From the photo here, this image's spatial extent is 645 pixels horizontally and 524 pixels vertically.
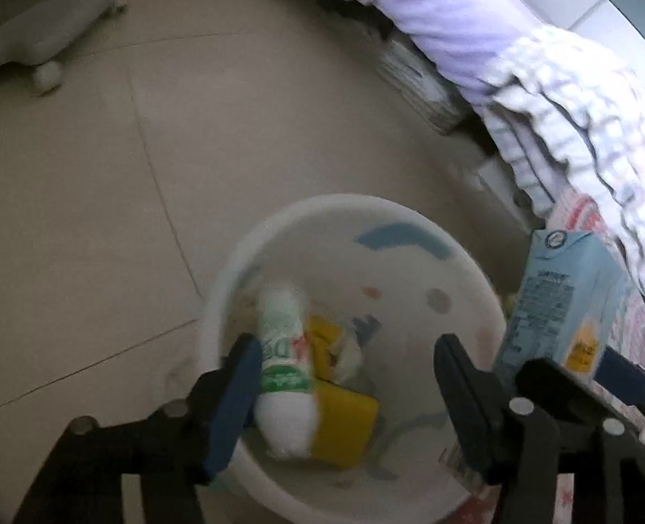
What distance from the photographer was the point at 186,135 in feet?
1.666

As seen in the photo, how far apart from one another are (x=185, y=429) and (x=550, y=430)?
8.7cm

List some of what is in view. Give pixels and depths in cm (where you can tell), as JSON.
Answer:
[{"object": "green label", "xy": [281, 372]}, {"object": "white bin", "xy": [339, 200], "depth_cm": 18.4}, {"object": "plaid blanket", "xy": [610, 128], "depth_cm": 28.1}, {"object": "purple sheet", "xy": [417, 0], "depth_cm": 47.6}]

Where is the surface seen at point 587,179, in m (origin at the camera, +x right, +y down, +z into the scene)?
(0.341, -0.107, 0.335)

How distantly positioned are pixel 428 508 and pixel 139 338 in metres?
0.372

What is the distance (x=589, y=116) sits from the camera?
0.290 metres

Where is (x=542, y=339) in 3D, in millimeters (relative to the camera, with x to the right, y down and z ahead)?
(82, 30, 107)

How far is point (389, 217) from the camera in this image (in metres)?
0.203

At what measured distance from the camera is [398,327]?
0.918 ft

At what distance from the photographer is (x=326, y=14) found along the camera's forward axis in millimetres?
845

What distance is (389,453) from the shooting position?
0.225 m

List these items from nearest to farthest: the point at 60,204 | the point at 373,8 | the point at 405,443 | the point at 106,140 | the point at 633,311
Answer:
the point at 405,443 < the point at 633,311 < the point at 60,204 < the point at 106,140 < the point at 373,8

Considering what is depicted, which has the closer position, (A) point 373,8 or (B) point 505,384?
(B) point 505,384

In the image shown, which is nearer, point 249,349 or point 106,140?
point 249,349

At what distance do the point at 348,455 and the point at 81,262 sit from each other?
0.395 m

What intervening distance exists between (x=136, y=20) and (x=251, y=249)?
783 millimetres

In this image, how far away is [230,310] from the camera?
5.64 inches

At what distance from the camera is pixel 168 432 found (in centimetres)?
6.9
